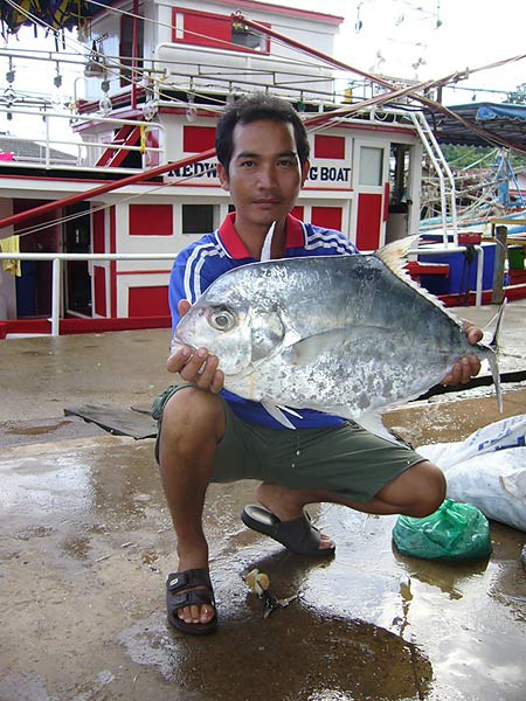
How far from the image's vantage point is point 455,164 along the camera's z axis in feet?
128

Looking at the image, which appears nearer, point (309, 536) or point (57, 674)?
point (57, 674)

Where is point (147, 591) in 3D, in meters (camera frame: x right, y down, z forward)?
(-0.35, 0.73, 2.02)

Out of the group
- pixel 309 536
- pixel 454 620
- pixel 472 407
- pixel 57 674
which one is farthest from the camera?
pixel 472 407

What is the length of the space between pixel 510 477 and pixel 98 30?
11561 mm

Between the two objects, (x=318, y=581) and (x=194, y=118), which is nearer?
(x=318, y=581)

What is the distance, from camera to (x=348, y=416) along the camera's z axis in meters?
1.82

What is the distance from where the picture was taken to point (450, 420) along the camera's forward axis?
3887mm

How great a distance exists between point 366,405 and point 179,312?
0.58 meters

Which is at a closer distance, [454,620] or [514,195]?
[454,620]

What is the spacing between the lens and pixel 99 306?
9.77 metres

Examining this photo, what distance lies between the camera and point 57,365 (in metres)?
5.82

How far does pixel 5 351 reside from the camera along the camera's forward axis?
6191 millimetres

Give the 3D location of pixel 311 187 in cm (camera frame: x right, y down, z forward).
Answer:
(79, -266, 1087)

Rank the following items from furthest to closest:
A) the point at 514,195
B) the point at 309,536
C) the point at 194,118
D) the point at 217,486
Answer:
the point at 514,195 > the point at 194,118 > the point at 217,486 > the point at 309,536

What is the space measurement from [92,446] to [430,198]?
24.3m

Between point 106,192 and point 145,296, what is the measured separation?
167cm

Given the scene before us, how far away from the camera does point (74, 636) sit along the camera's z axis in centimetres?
178

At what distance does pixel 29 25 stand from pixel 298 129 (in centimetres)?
1038

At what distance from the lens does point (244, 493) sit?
278 cm

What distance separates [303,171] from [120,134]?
940cm

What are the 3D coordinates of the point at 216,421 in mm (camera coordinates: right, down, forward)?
(-134, 206, 1938)

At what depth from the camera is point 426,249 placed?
29.8 ft
